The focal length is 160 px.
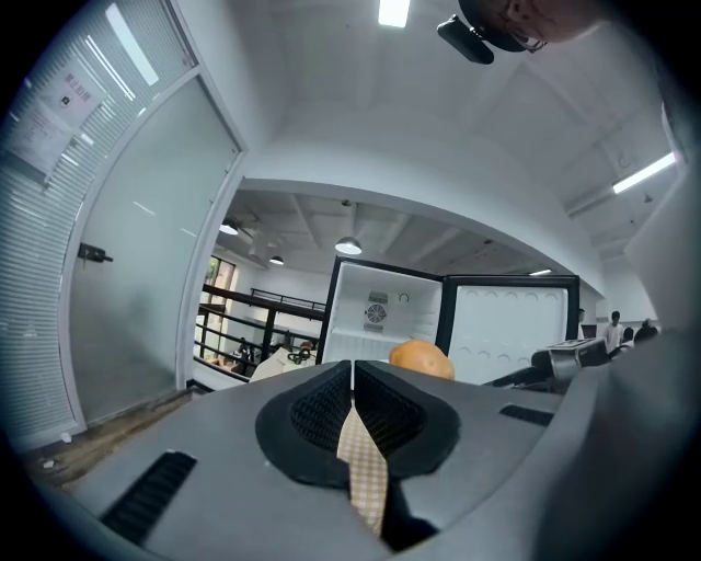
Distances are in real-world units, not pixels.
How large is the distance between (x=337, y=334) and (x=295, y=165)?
71.44 inches

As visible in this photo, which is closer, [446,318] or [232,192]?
[446,318]

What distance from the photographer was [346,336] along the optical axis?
1.913 feet

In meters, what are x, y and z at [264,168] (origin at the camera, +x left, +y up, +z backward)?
(0.985, 1.256, -1.518)

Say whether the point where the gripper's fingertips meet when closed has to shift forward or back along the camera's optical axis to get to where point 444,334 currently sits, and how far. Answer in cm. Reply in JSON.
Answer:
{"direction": "forward", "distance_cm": 38.5}

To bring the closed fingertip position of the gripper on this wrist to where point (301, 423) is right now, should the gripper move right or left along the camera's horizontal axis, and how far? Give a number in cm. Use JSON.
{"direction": "left", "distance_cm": 3.0}

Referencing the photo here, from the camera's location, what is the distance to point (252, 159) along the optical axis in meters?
1.466

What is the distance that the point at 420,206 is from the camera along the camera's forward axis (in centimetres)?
152.4

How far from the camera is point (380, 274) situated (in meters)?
0.593

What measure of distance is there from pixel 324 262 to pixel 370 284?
4297mm

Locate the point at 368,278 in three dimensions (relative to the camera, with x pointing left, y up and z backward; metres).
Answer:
(-0.064, 0.004, -0.648)

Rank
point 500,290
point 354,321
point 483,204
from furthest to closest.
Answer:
point 483,204, point 354,321, point 500,290

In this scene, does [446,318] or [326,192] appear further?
[326,192]

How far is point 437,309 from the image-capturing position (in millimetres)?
555

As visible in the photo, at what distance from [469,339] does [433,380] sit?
1.663 feet

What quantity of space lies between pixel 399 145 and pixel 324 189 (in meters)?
1.078

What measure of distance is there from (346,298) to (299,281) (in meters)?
4.354

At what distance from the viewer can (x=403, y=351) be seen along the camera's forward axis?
0.210 m

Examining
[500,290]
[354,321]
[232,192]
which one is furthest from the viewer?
[232,192]

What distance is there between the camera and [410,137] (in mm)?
1628

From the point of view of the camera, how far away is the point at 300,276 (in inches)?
190.46

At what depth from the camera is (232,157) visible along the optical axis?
1228mm

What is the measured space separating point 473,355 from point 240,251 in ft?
17.799

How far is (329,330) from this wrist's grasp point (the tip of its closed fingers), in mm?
443

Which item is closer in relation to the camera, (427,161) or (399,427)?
(399,427)

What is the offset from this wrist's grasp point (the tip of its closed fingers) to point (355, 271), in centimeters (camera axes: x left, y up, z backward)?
(-0.3, 8.5, -48.6)

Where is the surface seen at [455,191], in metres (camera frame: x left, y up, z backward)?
(-1.135, 0.984, -1.529)
